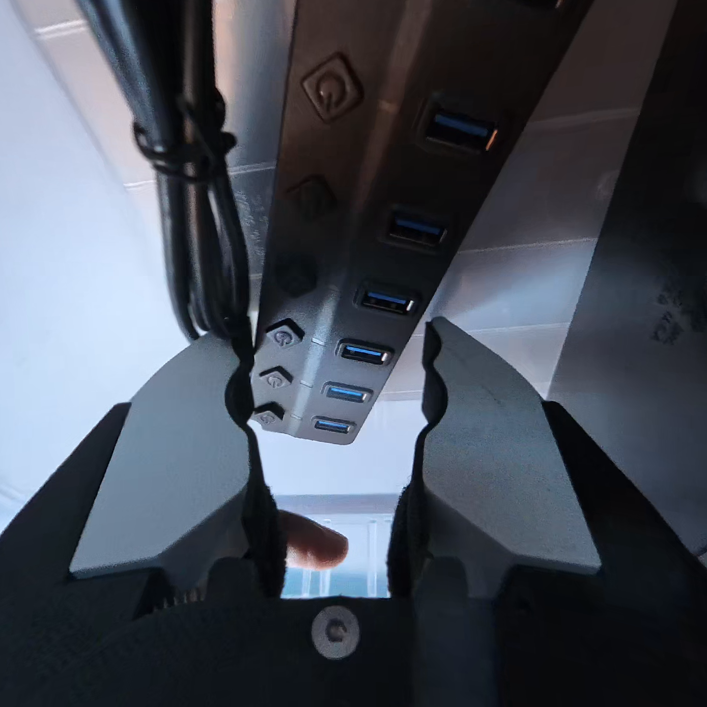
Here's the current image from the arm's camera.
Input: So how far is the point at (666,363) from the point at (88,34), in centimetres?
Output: Approx. 14.3cm.
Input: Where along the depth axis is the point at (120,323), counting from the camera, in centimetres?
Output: Approx. 15.3cm.
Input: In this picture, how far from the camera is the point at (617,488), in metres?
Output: Approx. 0.073m.
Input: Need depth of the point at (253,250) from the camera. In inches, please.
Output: Approx. 4.9in.
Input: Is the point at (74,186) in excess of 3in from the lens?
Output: Yep.
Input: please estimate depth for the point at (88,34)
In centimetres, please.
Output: Approx. 8.6cm.
